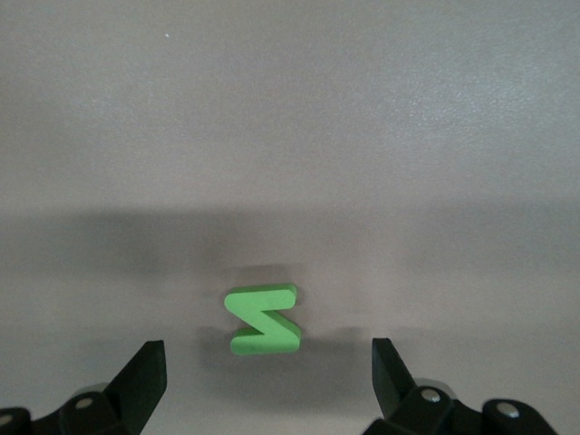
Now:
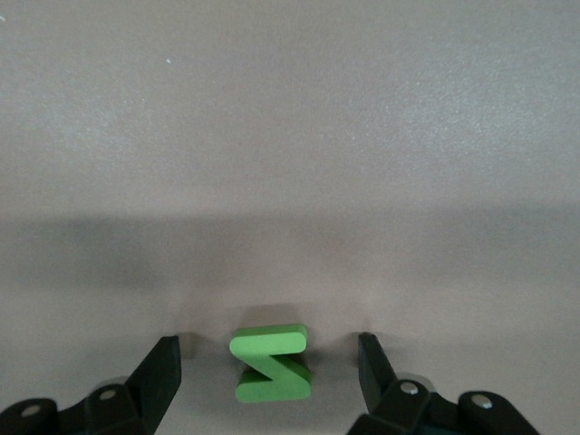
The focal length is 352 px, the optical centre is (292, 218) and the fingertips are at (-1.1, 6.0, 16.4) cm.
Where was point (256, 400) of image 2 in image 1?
[249, 352]
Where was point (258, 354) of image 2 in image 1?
[251, 310]
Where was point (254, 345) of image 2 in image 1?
[247, 301]
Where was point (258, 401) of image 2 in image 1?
[251, 354]
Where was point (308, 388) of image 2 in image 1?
[297, 341]
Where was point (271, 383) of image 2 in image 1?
[263, 337]
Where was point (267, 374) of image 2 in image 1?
[259, 328]
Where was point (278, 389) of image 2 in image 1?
[270, 342]
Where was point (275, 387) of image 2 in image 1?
[267, 340]
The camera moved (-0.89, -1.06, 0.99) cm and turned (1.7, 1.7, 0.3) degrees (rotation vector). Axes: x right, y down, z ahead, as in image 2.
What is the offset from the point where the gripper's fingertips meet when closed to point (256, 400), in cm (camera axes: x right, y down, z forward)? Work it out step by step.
In image 1: (249, 352)
Lens distortion: small
Corrected for the turn = (249, 352) rotated by (-1.7, -1.7, -0.3) degrees = (239, 365)
Parallax in y = 365 - 400 = -35 px
Pixels from centre = 365 - 218 = 147 px
Depth = (focal length * move down - pixels from centre * move ahead) / parallax = (352 * (-1.06) - 147 * 0.99) / (-35) = (-373.12 - 145.53) / (-35) = -518.65 / (-35) = 14.8 cm
Right of the camera = (x - centre x) * depth / focal length = (256 - 292) * 14.8 / 352 = -1.5 cm
Down from the camera = (y - centre y) * depth / focal length = (400 - 218) * 14.8 / 352 = 7.7 cm
From the fingertips = (right, down, depth) - fingertips = (-1.5, 7.7, 14.8) - (-1.1, 6.0, 16.4) = (-0.4, 1.7, -1.6) cm
Between the fingers? maybe
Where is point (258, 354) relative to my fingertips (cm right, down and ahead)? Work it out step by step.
In image 1: (251, 310)
Lens distortion: small
Corrected for the turn = (251, 310) rotated by (-1.7, -1.7, -0.3) degrees = (241, 322)
Parallax in y = 322 - 354 = -32 px
Pixels from centre = 322 - 218 = 104 px
Depth = (focal length * move down - pixels from centre * move ahead) / parallax = (352 * (-1.06) - 104 * 0.99) / (-32) = (-373.12 - 102.96) / (-32) = -476.08 / (-32) = 14.9 cm
Right of the camera = (x - centre x) * depth / focal length = (258 - 292) * 14.9 / 352 = -1.4 cm
Down from the camera = (y - centre y) * depth / focal length = (354 - 218) * 14.9 / 352 = 5.8 cm
From the fingertips = (right, down, depth) - fingertips = (-1.4, 5.8, 14.9) - (-1.1, 6.0, 16.4) = (-0.3, -0.2, -1.5) cm
Between the fingers? yes
